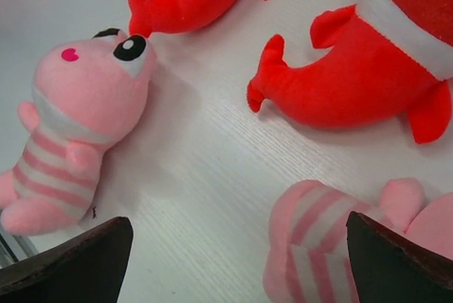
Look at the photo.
Taking image rows numbered from the top, is the row of the striped torso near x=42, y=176 minus the row of the pink plush toy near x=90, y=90 positive or negative?
positive
Between the striped torso and the image centre, which has the smaller pixel x-coordinate, the object or the centre?
the object
From the camera's own point of view, is the striped torso toward its left or right?
left
